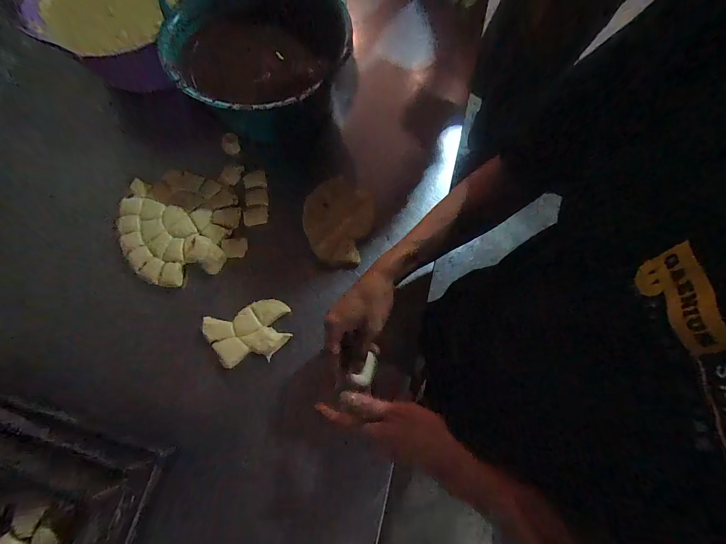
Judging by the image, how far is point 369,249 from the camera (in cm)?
54.0

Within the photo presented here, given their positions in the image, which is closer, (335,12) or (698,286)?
(698,286)

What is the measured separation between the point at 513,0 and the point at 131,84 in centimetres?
83.5

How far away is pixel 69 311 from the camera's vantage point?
1.770ft

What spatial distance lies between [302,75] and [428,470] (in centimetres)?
63.6

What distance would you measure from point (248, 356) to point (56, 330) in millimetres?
333

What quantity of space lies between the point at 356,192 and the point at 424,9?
0.48m

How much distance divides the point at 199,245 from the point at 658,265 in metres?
0.53

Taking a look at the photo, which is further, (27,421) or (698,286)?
(27,421)

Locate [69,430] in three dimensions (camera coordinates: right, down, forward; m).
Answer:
(-0.356, 0.193, 0.388)

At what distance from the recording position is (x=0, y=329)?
19.33 inches

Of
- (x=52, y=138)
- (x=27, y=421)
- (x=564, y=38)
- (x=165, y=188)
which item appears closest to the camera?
(x=27, y=421)

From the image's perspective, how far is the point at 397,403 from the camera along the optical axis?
354 millimetres

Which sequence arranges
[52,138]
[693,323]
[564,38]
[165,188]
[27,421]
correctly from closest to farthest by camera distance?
[693,323]
[27,421]
[165,188]
[52,138]
[564,38]

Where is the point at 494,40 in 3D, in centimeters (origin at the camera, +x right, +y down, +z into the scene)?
(32.3, -57.0, 79.0)

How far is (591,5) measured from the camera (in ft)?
2.33

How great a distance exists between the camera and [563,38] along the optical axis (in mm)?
771

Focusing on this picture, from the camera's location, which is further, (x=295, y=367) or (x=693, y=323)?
(x=295, y=367)

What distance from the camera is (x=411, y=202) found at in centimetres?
57.4

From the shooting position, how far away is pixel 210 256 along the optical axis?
50.4 cm

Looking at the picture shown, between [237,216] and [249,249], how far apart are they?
6.1cm

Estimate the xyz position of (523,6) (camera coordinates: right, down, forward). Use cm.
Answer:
(37.5, -62.2, 75.1)

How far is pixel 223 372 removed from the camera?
1.523ft
